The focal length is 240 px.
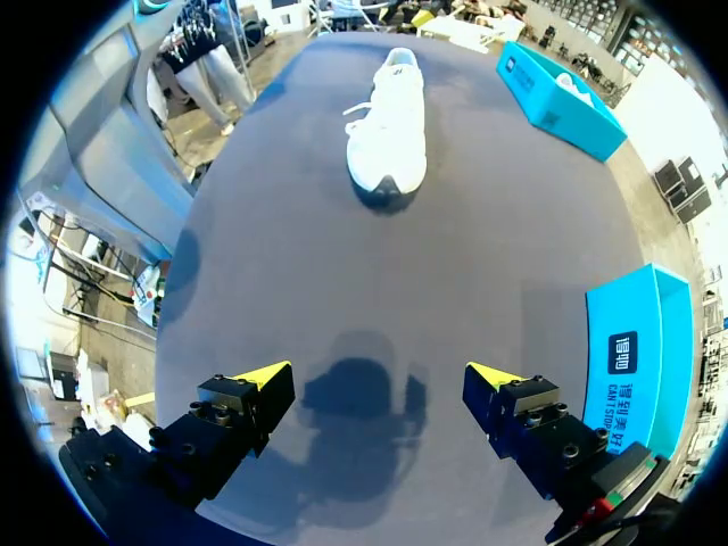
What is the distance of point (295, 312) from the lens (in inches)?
9.92

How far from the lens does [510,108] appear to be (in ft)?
1.338

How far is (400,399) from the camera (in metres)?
0.231

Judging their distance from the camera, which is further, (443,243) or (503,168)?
(503,168)

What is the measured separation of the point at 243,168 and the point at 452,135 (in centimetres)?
35.2

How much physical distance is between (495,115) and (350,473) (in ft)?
2.192

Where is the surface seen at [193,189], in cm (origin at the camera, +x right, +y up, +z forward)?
(-63.9, 31.0, 59.4)

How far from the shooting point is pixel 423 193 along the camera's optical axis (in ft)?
1.001

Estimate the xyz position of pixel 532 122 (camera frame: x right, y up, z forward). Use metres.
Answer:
(0.363, 0.374, 0.389)

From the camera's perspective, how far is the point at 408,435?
0.719 ft

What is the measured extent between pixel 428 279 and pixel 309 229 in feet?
0.507

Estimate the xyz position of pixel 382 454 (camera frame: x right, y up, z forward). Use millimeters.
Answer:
(3, -191, 211)

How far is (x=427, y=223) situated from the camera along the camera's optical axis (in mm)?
292

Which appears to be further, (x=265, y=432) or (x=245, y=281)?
(x=245, y=281)

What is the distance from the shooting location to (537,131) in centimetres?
39.0

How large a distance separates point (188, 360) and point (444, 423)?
323mm

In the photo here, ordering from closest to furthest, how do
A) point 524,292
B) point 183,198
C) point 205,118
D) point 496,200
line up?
point 524,292 < point 496,200 < point 183,198 < point 205,118

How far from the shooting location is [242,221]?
0.922ft

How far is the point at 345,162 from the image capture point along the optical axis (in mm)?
316

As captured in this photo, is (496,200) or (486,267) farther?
(496,200)

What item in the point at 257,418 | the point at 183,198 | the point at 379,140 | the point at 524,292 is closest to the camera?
the point at 257,418

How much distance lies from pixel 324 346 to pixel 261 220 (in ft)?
0.602

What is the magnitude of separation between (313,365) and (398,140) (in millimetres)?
269
